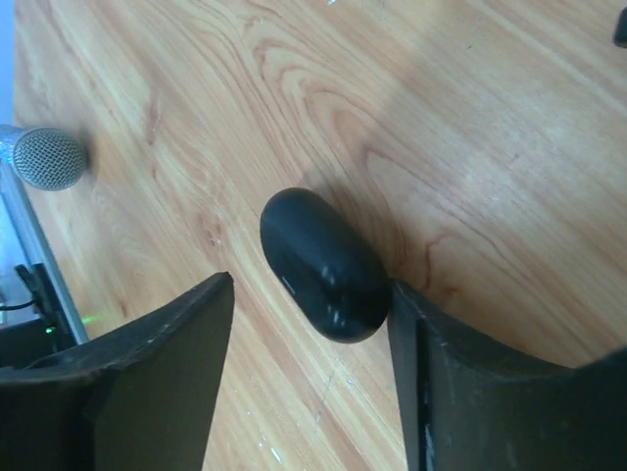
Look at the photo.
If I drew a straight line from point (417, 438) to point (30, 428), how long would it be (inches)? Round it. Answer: 3 in
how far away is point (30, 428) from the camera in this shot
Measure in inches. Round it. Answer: 2 in
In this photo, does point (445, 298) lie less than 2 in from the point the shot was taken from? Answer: no
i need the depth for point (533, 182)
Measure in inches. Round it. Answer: 4 in
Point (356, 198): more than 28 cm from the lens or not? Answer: no
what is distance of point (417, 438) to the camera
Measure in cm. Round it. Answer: 9 cm
